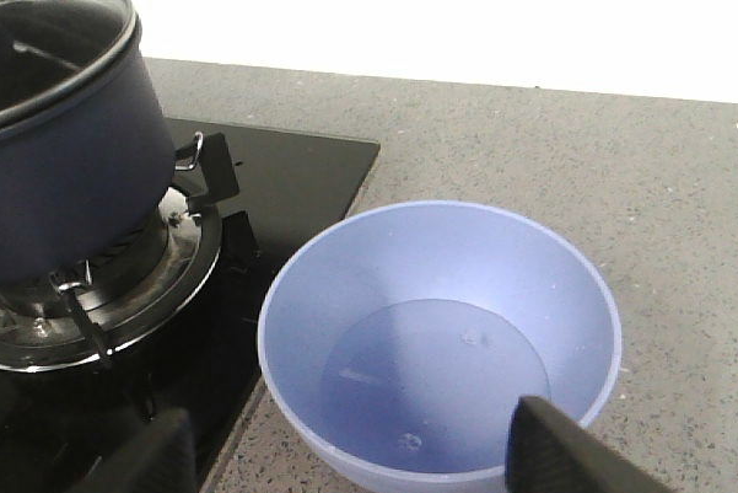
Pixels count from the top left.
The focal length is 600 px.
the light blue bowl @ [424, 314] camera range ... 12.9 inches
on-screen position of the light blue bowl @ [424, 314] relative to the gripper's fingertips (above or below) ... Above
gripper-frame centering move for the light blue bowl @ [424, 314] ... 1.6 inches right, 2.4 inches down
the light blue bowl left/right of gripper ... Right
